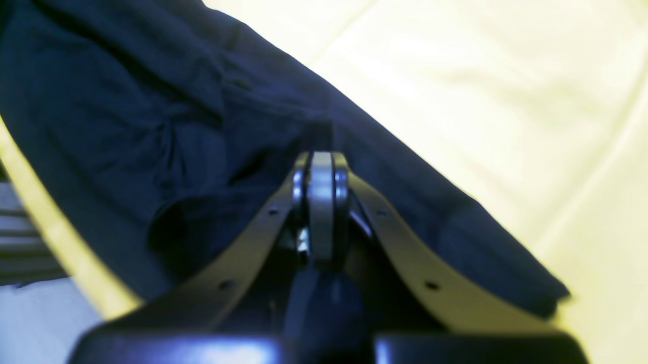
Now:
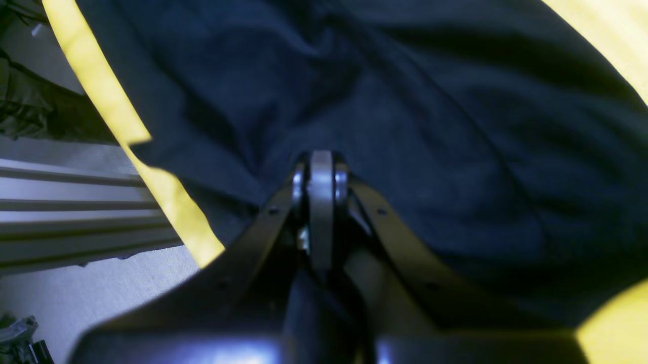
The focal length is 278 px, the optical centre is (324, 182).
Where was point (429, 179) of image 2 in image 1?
[274, 184]
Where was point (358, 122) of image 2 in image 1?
[224, 146]
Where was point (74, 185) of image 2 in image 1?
out of view
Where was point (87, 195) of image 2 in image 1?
out of view
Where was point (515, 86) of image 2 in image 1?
[326, 119]
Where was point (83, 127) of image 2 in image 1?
out of view
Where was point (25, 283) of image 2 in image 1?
out of view
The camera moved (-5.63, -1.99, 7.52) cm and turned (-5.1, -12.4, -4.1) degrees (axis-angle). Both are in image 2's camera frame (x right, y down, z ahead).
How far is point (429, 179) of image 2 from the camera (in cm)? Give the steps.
Match in image 1: (274, 184)
Lens distortion: small
Corrected for the turn = (274, 184) rotated by (5.1, 12.4, 4.1) degrees = (335, 158)
Disparity in x = 335 - 429 = -94 px
Pixels from centre = 335 - 324 = 11 px
Depth = (focal length * move right - pixels from centre * move ahead) / disparity = (278 * (-5.63) - 11 * 7.52) / (-94) = (-1565.14 - 82.72) / (-94) = -1647.86 / (-94) = 17.5 cm
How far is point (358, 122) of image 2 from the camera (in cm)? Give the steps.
Match in image 1: (224, 146)
Lens distortion: small
Corrected for the turn = (224, 146) rotated by (5.1, 12.4, 4.1) degrees = (290, 118)
Disparity in x = 290 - 358 = -68 px
Pixels from centre = 290 - 324 = -34 px
Depth = (focal length * move right - pixels from centre * move ahead) / disparity = (278 * (-5.63) - (-34) * 7.52) / (-68) = (-1565.14 - (-255.68)) / (-68) = -1309.46 / (-68) = 19.3 cm
